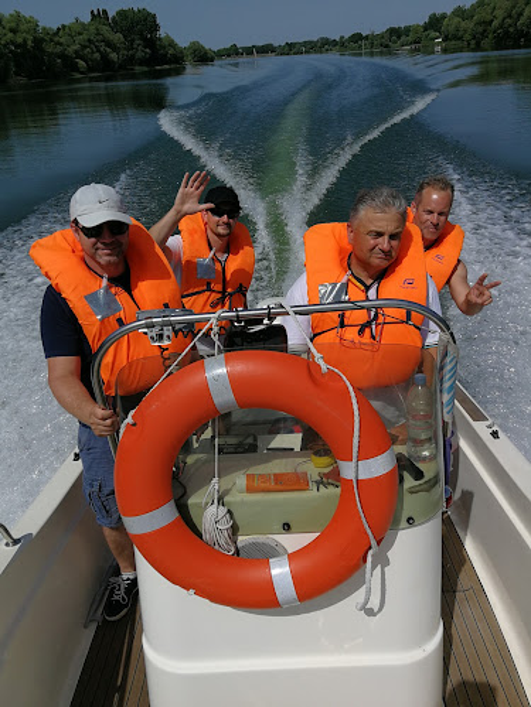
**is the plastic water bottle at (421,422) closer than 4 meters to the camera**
yep

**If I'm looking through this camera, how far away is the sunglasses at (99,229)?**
2.96 meters

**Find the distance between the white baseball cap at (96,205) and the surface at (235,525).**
1.14 meters

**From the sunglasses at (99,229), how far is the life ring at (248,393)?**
0.87 meters

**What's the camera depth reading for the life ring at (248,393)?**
2.45 meters

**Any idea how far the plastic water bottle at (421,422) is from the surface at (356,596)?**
0.53 meters

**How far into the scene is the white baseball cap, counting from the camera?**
2.96 meters

